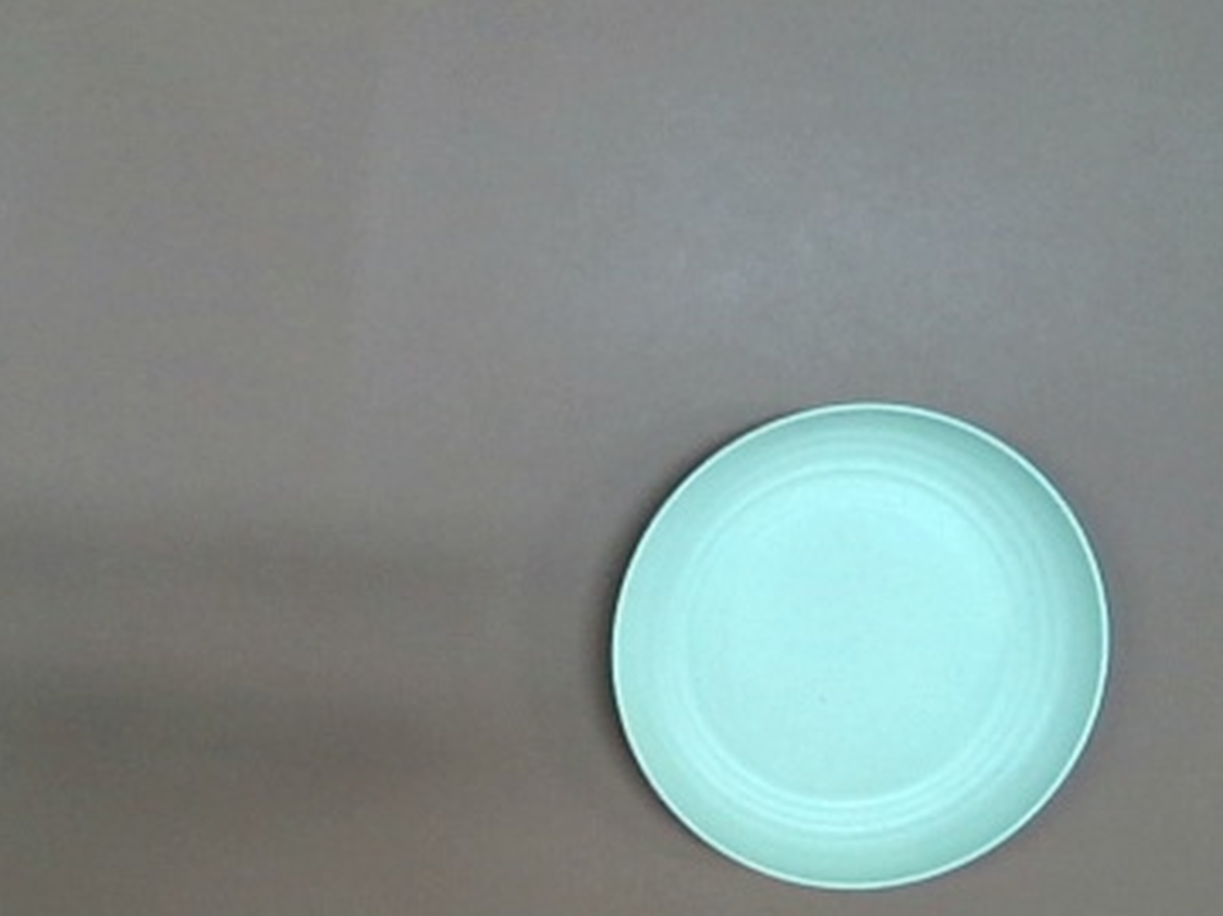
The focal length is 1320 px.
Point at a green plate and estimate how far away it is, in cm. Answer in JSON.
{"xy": [863, 624], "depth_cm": 61.8}
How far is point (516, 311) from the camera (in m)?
0.605
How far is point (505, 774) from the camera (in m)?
0.634
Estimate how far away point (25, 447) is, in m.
0.617
